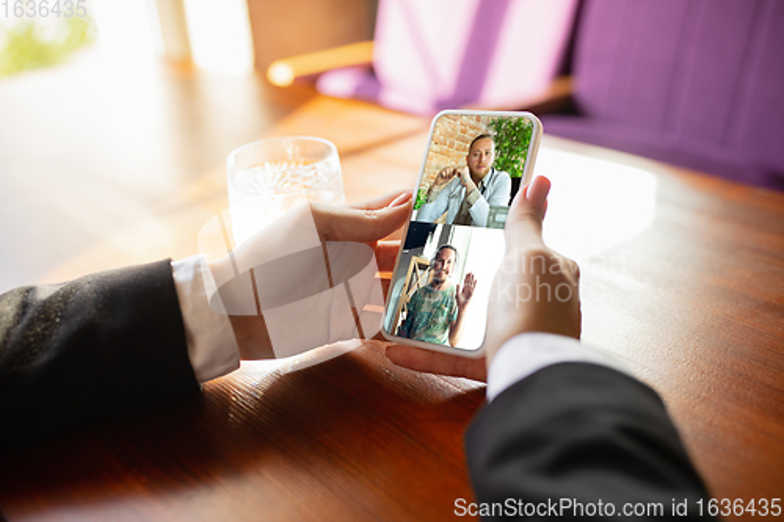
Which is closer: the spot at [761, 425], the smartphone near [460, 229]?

the spot at [761, 425]

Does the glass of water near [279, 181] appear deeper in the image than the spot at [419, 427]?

yes

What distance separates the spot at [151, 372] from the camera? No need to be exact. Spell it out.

fourteen inches

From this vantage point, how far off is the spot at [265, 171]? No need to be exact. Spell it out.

nineteen inches

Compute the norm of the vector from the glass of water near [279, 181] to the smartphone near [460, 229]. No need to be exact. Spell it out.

six inches

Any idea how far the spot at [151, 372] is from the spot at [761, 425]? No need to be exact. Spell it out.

twelve inches

